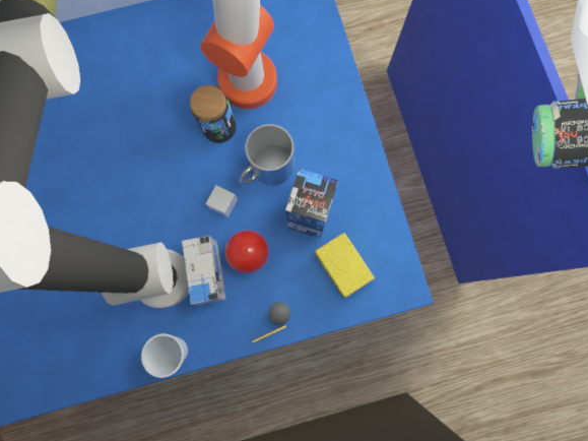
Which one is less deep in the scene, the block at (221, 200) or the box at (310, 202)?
the box

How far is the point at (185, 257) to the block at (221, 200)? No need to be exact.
approximately 133 mm

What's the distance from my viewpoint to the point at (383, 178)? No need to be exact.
approximately 949 mm

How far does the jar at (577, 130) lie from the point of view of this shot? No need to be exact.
approximately 552 mm

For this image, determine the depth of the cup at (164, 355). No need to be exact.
approximately 890 mm

